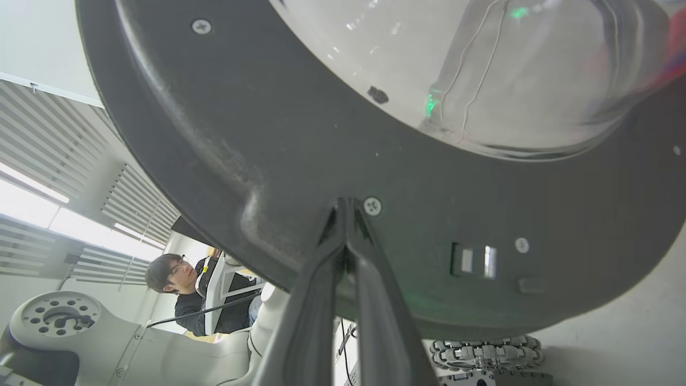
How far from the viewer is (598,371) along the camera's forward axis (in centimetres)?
39.8

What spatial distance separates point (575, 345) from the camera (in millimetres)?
452

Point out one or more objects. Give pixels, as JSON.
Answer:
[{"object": "glass bowl", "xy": [455, 70]}, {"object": "screw", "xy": [372, 206]}, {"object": "seated person", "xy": [177, 279]}]

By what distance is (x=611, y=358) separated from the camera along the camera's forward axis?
1.279 feet
